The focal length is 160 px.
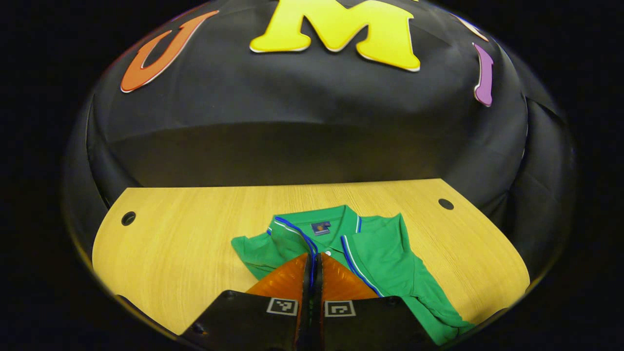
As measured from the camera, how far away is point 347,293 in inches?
2.51

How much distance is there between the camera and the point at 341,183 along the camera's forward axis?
1.361 feet
